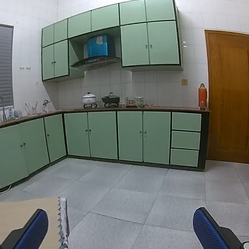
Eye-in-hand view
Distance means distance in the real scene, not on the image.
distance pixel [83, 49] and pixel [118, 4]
111.1 centimeters
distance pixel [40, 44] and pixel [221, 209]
373.0 centimeters
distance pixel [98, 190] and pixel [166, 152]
102.7 centimeters
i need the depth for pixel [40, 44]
294.5 centimeters
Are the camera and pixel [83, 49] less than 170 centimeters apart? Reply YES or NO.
NO
